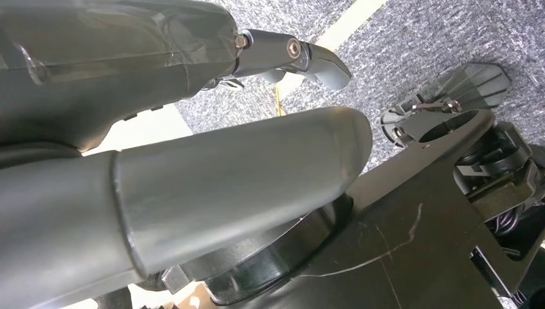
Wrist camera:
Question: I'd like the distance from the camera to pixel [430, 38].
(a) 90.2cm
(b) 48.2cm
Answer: b

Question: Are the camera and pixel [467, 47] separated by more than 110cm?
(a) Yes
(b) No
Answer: b

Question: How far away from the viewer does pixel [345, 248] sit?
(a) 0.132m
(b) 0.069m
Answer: a

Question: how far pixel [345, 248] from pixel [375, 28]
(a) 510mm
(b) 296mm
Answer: a

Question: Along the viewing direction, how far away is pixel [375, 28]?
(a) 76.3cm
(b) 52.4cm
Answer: b

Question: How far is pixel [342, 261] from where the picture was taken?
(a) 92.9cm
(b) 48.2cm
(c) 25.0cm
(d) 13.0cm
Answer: d

